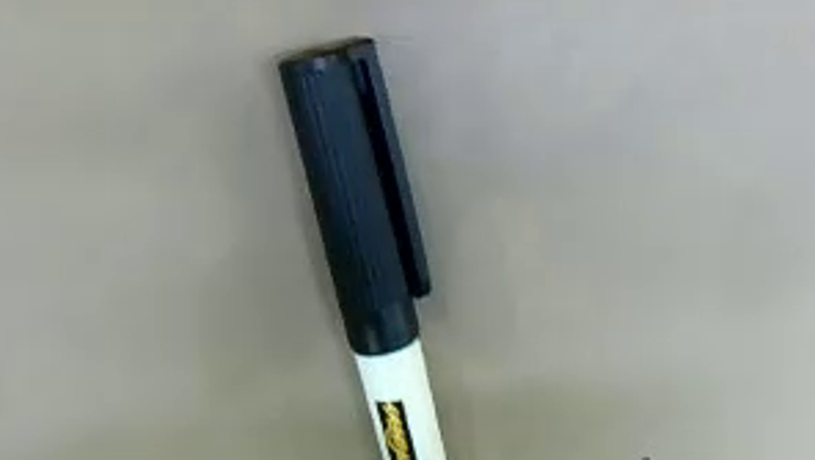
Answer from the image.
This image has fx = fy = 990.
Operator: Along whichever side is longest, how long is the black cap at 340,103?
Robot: 0.052 metres
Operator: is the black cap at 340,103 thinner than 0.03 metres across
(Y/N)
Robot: Y
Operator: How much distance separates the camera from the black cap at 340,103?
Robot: 0.158 metres
